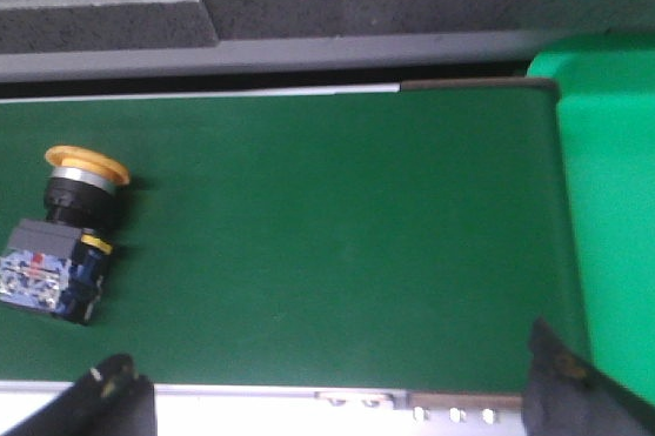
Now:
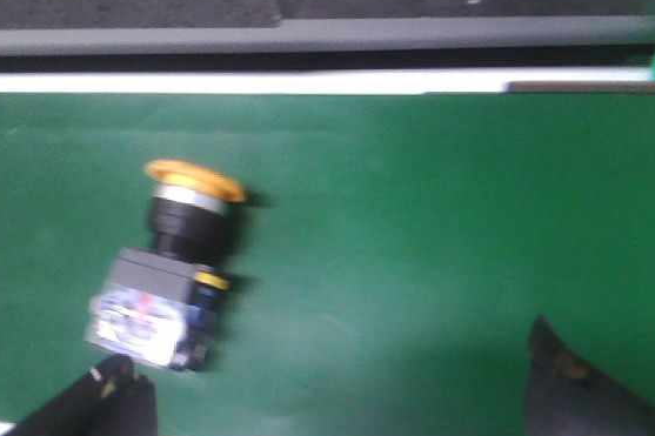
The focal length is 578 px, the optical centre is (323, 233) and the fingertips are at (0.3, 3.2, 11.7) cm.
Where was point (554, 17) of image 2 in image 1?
[442, 34]
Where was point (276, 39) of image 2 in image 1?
[215, 59]
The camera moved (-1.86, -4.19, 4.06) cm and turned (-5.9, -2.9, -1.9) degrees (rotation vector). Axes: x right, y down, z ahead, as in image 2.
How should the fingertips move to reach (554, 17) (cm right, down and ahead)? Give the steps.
Match in image 1: (442, 34)
Lens distortion: small
With the camera's turn undone = (442, 34) rotated by (5.9, 2.9, 1.9) degrees = (487, -33)
Parallax in x = 487 - 554 = -67 px
Pixels from centre = 487 - 323 = 164 px
Depth = (focal length * move right - pixels from centre * move ahead) / parallax = (578 * (-1.86) - 164 * 4.06) / (-67) = (-1075.08 - 665.84) / (-67) = -1740.92 / (-67) = 26.0 cm
Right of the camera = (x - centre x) * depth / focal length = (554 - 323) * 26.0 / 578 = 10.4 cm
Down from the camera = (y - centre y) * depth / focal length = (17 - 233) * 26.0 / 578 = -9.7 cm
From the fingertips = (right, down, depth) - fingertips = (10.4, -9.7, 26.0) - (0.3, 3.2, 11.7) = (10.1, -12.9, 14.3) cm
Between the fingers? no
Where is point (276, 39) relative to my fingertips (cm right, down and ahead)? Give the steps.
Match in image 1: (215, 59)
Lens distortion: small
With the camera's turn undone = (215, 59) rotated by (5.9, 2.9, 1.9) degrees = (249, -10)
Parallax in y = -10 - 39 = -49 px
Pixels from centre = -10 - 233 = -243 px
Depth = (focal length * move down - pixels from centre * move ahead) / parallax = (578 * (-4.19) - (-243) * 4.06) / (-49) = (-2421.82 - (-986.58)) / (-49) = -1435.24 / (-49) = 29.3 cm
Right of the camera = (x - centre x) * depth / focal length = (276 - 323) * 29.3 / 578 = -2.4 cm
Down from the camera = (y - centre y) * depth / focal length = (39 - 233) * 29.3 / 578 = -9.8 cm
From the fingertips = (right, down, depth) - fingertips = (-2.4, -9.8, 29.3) - (0.3, 3.2, 11.7) = (-2.7, -13.0, 17.6) cm
Between the fingers? no
